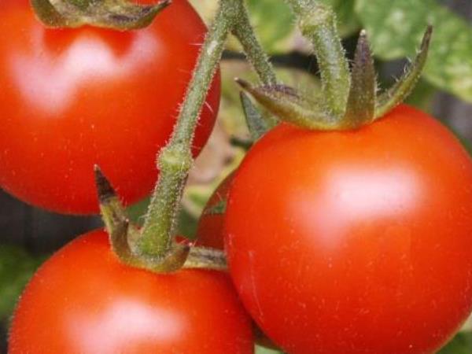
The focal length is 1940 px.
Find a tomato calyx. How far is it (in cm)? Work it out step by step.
Location: (357, 95)
Edges: (269, 111), (420, 73)
Size in pixels = sqrt((420 - 269)^2 + (111 - 73)^2) = 156 px
True size ≈ 2.2 cm
Distance from the camera = focal length * true size / size in pixels = 1940 * 2.2 / 156 = 27.4 cm
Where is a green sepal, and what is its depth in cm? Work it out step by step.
Location: (291, 106)
Edges: (236, 81), (336, 126)
Size in pixels = sqrt((336 - 236)^2 + (126 - 81)^2) = 110 px
True size ≈ 1.5 cm
Distance from the camera = focal length * true size / size in pixels = 1940 * 1.5 / 110 = 26.5 cm
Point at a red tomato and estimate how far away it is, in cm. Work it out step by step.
Location: (214, 219)
Edges: (206, 246), (231, 173)
Size in pixels = sqrt((231 - 206)^2 + (246 - 173)^2) = 77 px
True size ≈ 1.2 cm
Distance from the camera = focal length * true size / size in pixels = 1940 * 1.2 / 77 = 30.2 cm
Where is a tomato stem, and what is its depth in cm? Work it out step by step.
Location: (253, 47)
Edges: (241, 2), (271, 84)
Size in pixels = sqrt((271 - 241)^2 + (84 - 2)^2) = 87 px
True size ≈ 1.3 cm
Distance from the camera = focal length * true size / size in pixels = 1940 * 1.3 / 87 = 29.0 cm
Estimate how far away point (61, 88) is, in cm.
28.1
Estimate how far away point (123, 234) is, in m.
0.279
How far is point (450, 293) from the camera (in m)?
0.266
